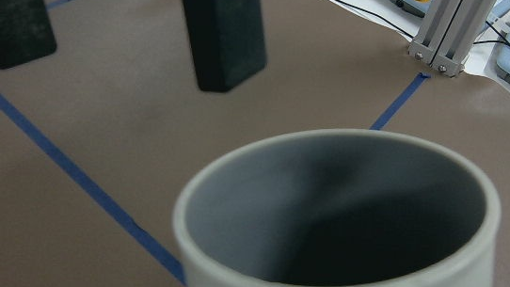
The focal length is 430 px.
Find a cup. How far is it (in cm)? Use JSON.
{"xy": [321, 224], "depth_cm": 15.9}
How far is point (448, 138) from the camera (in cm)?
47.1
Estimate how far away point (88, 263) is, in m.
0.323
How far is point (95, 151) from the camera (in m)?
0.392
